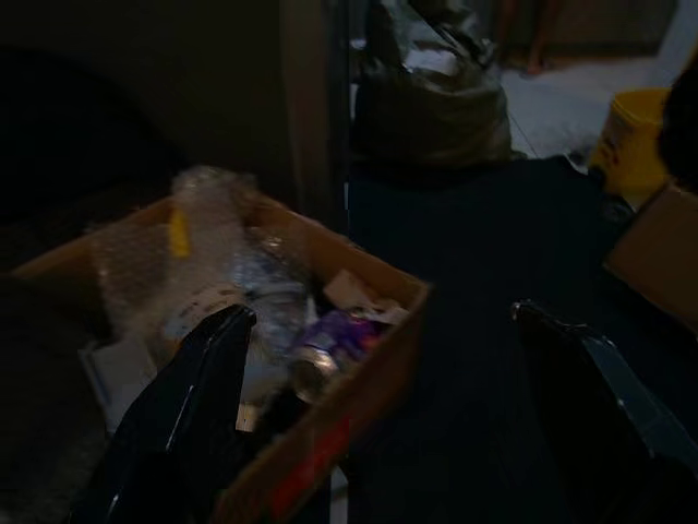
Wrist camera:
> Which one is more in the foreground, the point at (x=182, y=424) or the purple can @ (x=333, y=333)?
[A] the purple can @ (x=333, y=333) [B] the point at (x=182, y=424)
B
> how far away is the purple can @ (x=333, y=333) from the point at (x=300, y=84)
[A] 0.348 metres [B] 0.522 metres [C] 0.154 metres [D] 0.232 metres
A
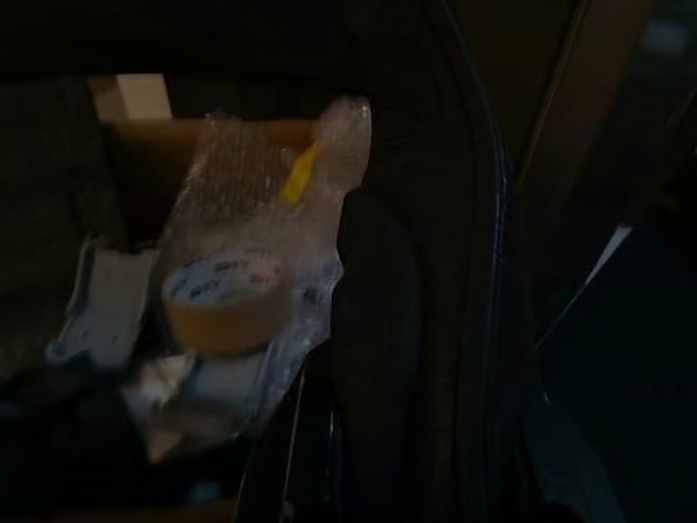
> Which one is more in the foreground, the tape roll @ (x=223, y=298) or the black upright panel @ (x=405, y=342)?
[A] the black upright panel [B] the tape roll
A
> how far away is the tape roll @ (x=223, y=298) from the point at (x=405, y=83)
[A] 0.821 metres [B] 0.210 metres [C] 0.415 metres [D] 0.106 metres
B
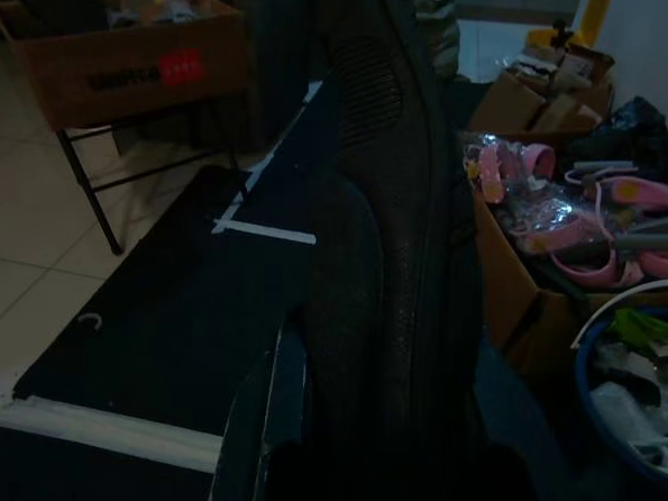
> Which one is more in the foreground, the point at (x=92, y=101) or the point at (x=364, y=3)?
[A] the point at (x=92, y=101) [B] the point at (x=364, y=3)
B
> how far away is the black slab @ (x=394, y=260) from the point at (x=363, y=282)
0.006 metres.
